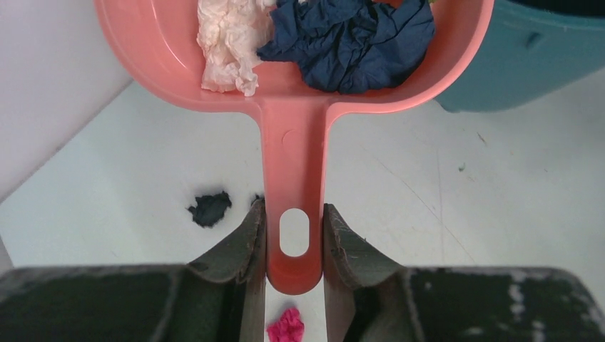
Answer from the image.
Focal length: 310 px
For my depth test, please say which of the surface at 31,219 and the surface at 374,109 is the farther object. The surface at 31,219.
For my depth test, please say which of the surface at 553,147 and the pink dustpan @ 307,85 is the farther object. The surface at 553,147.
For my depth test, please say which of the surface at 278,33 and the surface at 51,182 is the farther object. The surface at 51,182.
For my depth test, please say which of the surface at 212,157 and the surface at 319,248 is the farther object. The surface at 212,157.
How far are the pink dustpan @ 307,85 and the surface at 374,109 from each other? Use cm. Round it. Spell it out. Three centimetres.
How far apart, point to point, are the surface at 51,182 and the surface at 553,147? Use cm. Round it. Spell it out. Eighty-two centimetres.
